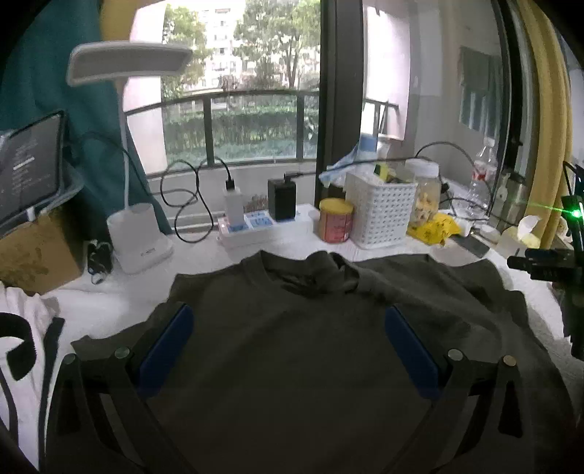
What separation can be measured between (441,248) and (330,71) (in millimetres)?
397

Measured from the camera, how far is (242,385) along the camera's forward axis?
0.160 metres

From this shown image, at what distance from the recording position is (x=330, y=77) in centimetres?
34.2

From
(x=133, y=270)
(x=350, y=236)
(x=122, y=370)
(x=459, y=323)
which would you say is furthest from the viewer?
(x=350, y=236)

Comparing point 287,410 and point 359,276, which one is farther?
point 359,276

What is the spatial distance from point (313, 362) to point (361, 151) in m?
0.314

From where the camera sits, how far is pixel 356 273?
0.261 meters

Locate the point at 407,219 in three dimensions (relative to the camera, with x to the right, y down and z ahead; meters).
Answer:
(0.197, -0.037, 0.341)

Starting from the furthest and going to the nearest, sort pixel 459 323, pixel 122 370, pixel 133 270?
pixel 133 270
pixel 459 323
pixel 122 370

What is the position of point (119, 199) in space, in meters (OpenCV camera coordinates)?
(-0.289, -0.071, 0.294)

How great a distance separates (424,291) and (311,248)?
0.185 meters

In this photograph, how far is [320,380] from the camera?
0.555ft

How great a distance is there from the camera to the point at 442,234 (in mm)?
333

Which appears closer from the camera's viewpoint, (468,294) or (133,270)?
(468,294)

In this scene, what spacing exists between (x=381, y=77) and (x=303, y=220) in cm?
211.7

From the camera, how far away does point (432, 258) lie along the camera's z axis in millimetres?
305

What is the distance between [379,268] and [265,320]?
0.553 ft

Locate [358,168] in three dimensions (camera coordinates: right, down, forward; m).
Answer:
(0.113, -0.121, 0.344)

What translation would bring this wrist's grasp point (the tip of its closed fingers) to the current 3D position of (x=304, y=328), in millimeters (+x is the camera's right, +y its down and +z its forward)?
(14, 55, 90)

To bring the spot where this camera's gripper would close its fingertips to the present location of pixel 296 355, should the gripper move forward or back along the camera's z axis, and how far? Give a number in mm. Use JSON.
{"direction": "forward", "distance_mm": 63}

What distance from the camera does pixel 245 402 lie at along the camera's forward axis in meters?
0.146

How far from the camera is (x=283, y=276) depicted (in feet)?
0.936

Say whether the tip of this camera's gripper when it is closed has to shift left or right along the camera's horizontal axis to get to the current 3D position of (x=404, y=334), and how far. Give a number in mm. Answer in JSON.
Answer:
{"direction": "right", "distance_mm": 51}

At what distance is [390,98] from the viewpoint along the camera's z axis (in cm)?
165.6

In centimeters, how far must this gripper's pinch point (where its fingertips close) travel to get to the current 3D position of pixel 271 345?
9.9

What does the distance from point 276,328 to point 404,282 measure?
169mm
